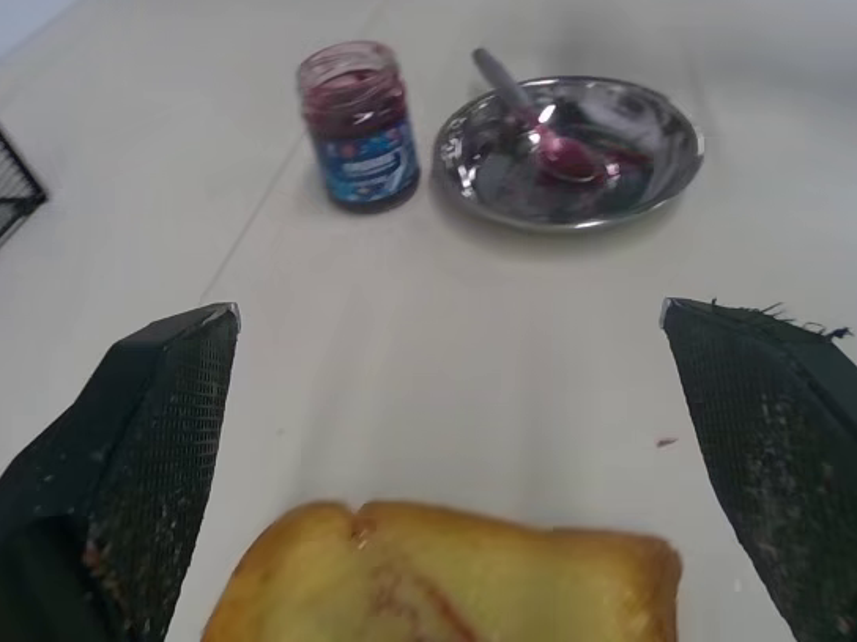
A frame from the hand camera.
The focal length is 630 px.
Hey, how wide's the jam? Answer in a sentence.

That'd be about 5 centimetres.

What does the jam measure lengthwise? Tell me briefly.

Roughly 9 centimetres.

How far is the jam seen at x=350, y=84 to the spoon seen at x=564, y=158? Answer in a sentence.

The distance is about 13 centimetres.

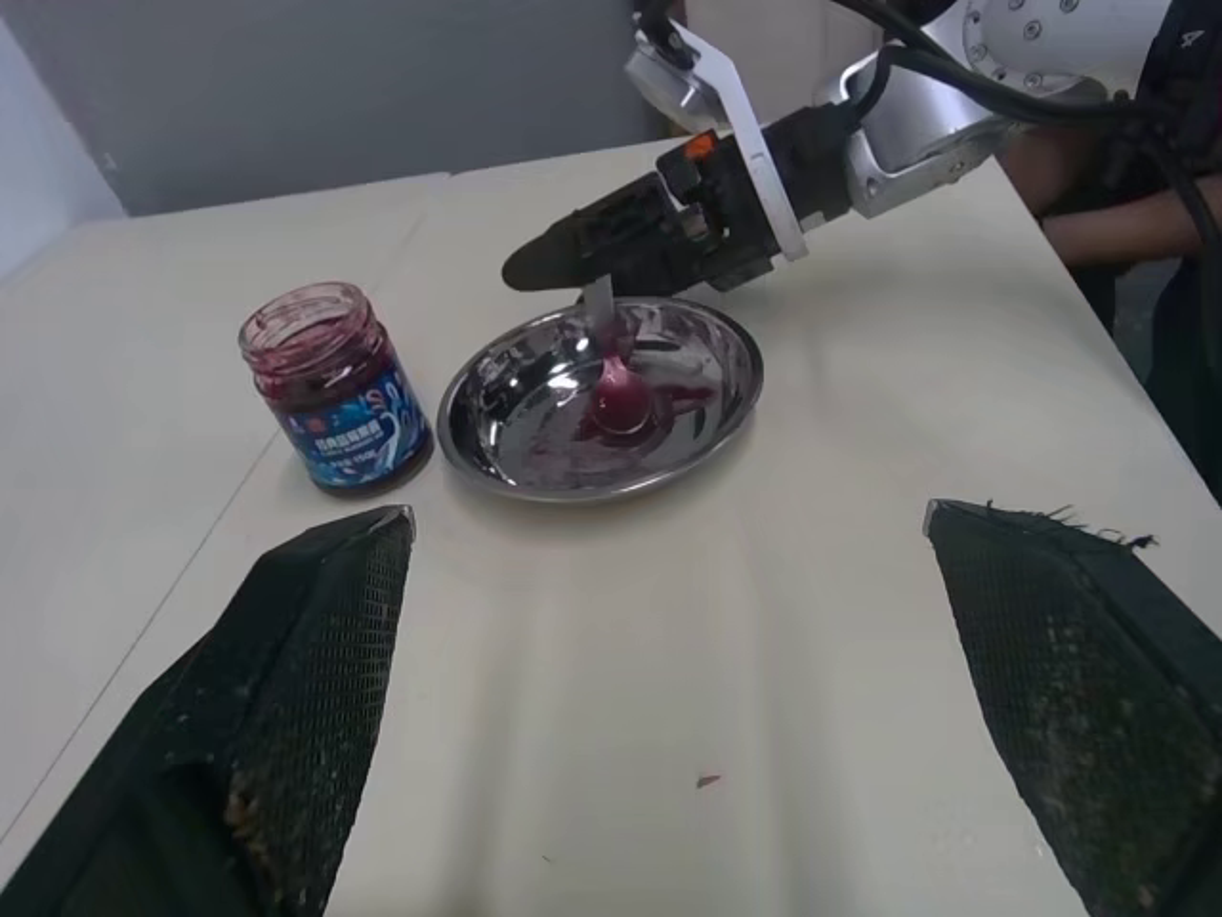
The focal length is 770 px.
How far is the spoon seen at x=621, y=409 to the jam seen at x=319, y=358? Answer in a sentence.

The distance is about 12 centimetres.

